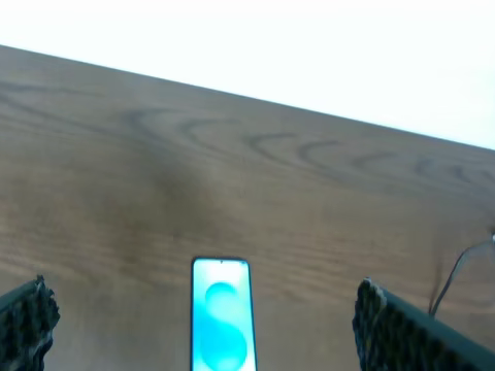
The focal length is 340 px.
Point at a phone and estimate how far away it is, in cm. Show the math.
Location: (223, 349)
Edge pixels: (192, 313), (252, 313)
Size in the image = 252 − 192 = 60 px
Actual size ≈ 7.3 cm
Distance = focal length × actual size / size in the image = 340 × 7.3 / 60 = 41.4 cm
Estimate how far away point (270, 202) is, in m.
0.50
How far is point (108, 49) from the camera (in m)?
0.54
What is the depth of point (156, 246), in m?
0.43
